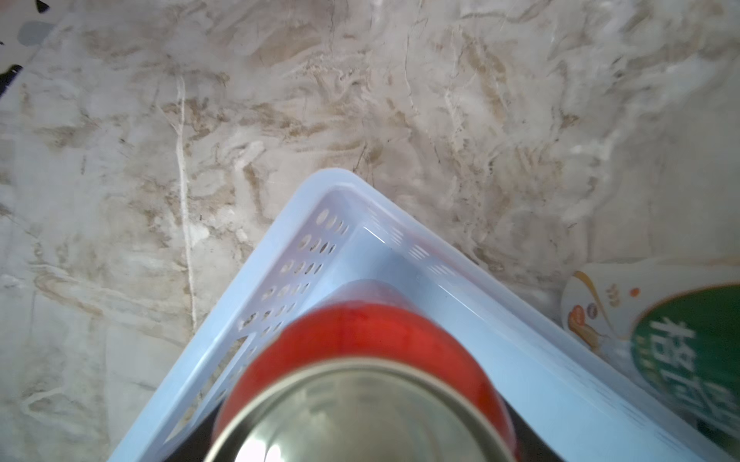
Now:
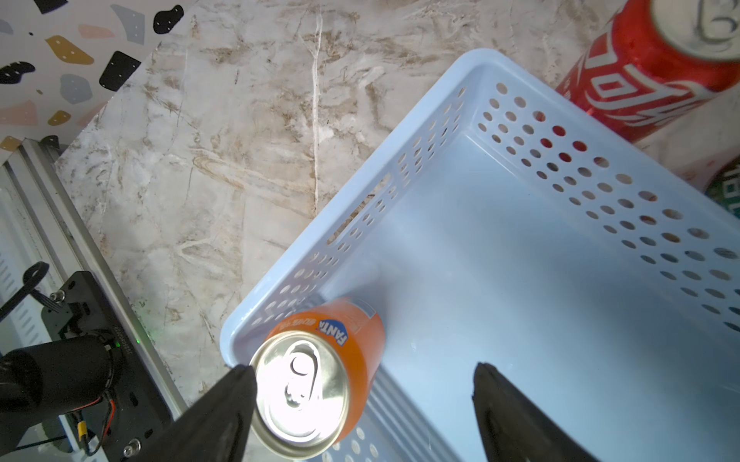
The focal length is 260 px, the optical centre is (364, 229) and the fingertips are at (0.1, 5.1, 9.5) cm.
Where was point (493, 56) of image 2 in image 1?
[347, 178]
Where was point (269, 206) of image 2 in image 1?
[137, 336]
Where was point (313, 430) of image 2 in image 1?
out of view
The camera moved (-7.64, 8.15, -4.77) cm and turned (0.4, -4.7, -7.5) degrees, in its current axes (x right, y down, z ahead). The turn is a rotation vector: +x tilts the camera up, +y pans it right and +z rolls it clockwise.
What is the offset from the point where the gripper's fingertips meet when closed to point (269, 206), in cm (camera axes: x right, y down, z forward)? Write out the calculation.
In image 1: (137, 336)
Lens distortion: small
With the camera's turn undone = (137, 336) rotated by (-0.4, 4.7, 7.5) degrees = (161, 304)
Parallax in x = 161 − 269 = -108 px
Pixels from centre = 161 − 364 = -203 px
Depth = (focal length × move right − pixels from centre × move ahead) / parallax = (260 × (-7.64) − (-203) × (-4.77)) / (-108) = (-1986.4 − 968.31) / (-108) = -2954.71 / (-108) = 27.4 cm
Right of the camera = (x − centre x) × depth / focal length = (269 − 364) × 27.4 / 260 = -10.0 cm
Down from the camera = (y − centre y) × depth / focal length = (206 − 229) × 27.4 / 260 = -2.4 cm
From the fingertips = (right, down, depth) − fingertips = (-10.0, -2.4, 27.4) − (0.1, 5.1, 9.5) = (-10.1, -7.5, 17.9) cm
Is that point where the fingertips would close? no
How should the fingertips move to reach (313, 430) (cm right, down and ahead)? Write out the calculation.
In image 1: out of view, so can't triangulate
Estimated depth ≈ 12.3 cm
Right of the camera ≈ -2.4 cm
Down from the camera ≈ 8.9 cm
From the fingertips = (right, down, depth) − fingertips = (-2.4, 8.9, 12.3) − (0.1, 5.1, 9.5) = (-2.5, 3.8, 2.8) cm
Is that point where the fingertips would close? no
